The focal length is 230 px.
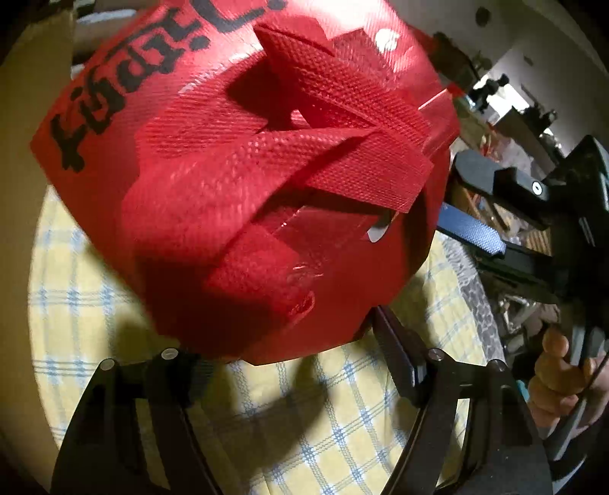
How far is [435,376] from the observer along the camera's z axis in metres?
0.062

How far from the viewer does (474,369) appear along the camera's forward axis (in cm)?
6.2

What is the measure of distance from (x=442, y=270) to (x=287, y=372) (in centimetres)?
28.1

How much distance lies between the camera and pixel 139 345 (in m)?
0.110

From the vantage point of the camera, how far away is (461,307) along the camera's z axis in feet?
0.970

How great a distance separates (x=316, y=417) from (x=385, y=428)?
76 mm

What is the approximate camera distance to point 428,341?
228 mm

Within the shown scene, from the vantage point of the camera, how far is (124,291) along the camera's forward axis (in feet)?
0.395

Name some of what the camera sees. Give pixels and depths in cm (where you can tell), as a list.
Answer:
- red bag (244,183)
- yellow checked cloth (343,430): 13.9 cm

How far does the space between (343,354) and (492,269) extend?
0.136 meters

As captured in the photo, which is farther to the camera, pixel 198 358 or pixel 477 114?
pixel 477 114

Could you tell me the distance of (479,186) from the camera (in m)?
0.073

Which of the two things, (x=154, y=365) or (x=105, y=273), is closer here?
(x=154, y=365)

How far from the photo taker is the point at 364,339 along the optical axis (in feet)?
0.628

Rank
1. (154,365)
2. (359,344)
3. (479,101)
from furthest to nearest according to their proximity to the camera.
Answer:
(479,101) → (359,344) → (154,365)

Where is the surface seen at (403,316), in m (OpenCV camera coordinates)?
(0.107, 0.076, 0.226)

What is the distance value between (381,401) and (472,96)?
335.9 cm

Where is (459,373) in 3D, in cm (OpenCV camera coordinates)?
(5.6, 4.6, 6.1)
